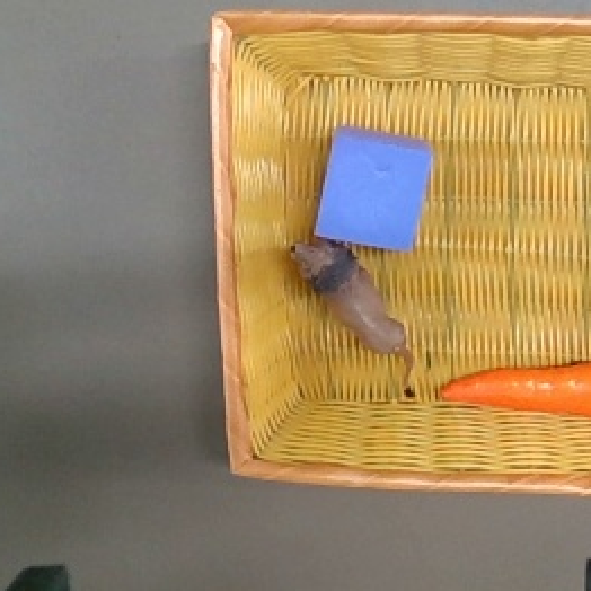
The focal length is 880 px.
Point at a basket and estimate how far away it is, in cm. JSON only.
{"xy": [558, 217], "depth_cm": 57.4}
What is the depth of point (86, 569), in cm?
62.2
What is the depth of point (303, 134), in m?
0.57
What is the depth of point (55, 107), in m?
0.58
